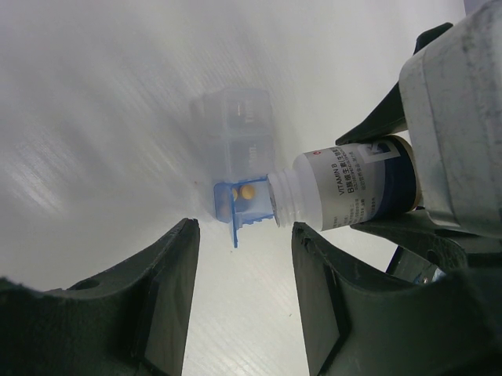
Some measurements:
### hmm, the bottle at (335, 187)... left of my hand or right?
Confirmed: right.

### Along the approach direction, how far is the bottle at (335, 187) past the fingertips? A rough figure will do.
About 0.03 metres.

